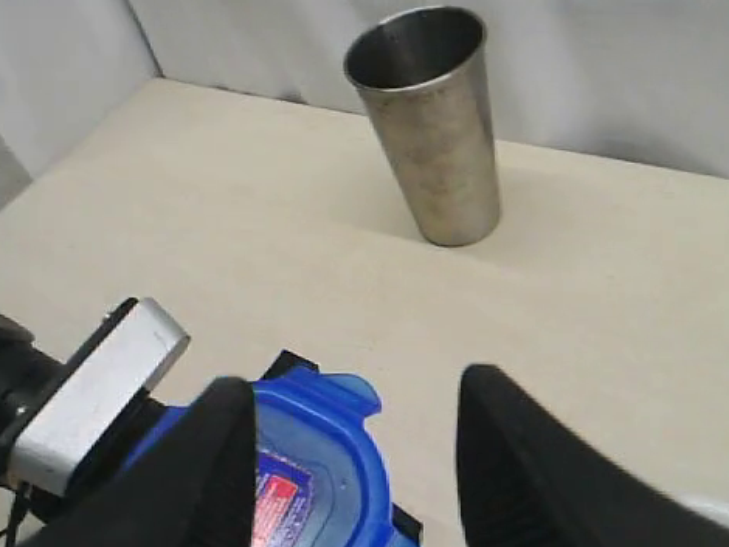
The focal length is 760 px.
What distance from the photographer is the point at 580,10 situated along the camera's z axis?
500mm

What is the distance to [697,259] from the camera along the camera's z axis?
493 mm

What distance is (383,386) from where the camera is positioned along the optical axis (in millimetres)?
487

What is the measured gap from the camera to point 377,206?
607 millimetres

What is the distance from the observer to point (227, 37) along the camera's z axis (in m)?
0.728

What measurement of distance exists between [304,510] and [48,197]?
2.006 feet

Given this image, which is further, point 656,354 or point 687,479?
point 656,354

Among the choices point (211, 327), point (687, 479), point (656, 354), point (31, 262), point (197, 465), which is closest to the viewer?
point (197, 465)

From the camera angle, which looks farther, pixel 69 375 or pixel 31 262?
pixel 31 262

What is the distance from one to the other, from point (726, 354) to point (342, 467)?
0.953 feet

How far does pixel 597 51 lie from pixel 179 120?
0.440 metres

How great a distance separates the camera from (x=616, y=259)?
0.509 metres

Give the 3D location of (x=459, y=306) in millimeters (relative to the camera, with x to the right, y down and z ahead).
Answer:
(64, 22, 516)

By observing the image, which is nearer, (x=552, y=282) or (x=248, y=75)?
(x=552, y=282)

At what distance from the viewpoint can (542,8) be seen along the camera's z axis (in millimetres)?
514

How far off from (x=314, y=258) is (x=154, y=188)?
0.215 m

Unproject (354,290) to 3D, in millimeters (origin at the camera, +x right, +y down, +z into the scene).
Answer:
(-7, 12, 550)

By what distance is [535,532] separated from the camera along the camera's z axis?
0.083 m

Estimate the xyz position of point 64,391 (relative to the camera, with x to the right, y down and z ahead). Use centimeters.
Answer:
(-11.2, 4.4, 28.3)

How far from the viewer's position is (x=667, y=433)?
0.420 m

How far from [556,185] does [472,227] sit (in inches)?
3.15

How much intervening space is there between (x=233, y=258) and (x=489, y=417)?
1.726 feet

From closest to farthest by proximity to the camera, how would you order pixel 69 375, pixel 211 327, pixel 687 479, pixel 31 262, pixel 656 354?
pixel 69 375, pixel 687 479, pixel 656 354, pixel 211 327, pixel 31 262
